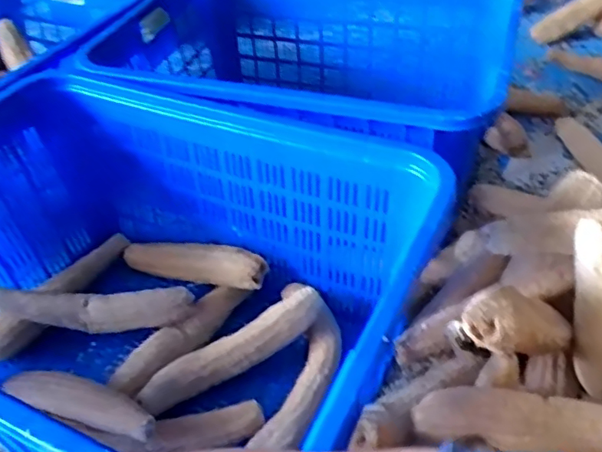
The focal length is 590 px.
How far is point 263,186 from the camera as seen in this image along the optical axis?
3.282 feet

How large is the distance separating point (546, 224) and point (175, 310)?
2.065ft

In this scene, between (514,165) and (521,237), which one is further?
(514,165)

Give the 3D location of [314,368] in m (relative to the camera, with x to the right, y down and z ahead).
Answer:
(0.022, 0.239, 0.986)

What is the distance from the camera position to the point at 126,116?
1.112 meters

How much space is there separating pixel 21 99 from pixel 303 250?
59.5cm

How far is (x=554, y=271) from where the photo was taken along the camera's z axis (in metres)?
0.918

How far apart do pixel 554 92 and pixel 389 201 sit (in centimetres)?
101.6

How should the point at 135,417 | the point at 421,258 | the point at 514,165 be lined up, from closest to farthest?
the point at 421,258 < the point at 135,417 < the point at 514,165

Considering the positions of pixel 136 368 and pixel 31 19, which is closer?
pixel 136 368

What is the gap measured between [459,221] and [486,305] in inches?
23.85

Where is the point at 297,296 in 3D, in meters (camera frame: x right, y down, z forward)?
(-0.007, 0.123, 1.017)

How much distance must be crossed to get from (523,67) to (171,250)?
121.3 cm

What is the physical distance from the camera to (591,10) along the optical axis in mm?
1845

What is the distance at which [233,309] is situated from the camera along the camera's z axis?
3.678ft

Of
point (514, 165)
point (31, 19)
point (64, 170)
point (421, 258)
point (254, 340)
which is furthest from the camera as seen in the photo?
point (31, 19)

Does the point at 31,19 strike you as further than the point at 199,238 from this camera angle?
Yes

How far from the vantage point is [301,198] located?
3.242 feet

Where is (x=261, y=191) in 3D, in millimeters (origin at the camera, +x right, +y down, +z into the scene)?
(-67, -60, 1010)

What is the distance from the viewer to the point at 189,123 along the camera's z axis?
1041 millimetres

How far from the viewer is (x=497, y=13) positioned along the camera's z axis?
1315mm

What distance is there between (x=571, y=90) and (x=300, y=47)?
31.56 inches

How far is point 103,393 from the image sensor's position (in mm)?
915
